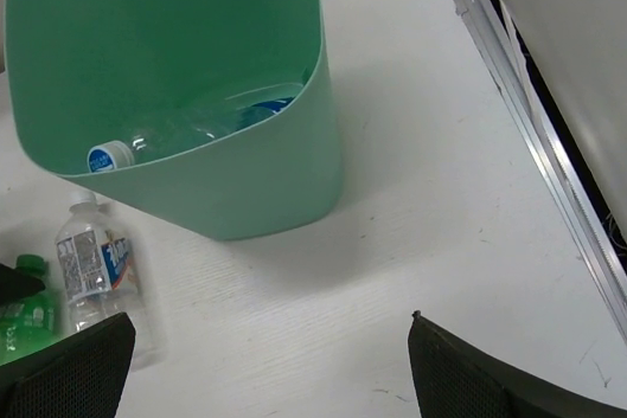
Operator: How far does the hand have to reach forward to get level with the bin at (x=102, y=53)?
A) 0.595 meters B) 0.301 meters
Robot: B
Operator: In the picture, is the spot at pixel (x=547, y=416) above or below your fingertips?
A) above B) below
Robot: B
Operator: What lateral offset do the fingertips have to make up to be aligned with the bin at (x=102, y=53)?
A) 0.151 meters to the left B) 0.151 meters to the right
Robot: A
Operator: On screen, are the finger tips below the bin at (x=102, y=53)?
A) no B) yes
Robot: B
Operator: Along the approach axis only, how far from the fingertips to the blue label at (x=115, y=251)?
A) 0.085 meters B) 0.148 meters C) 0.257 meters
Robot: C
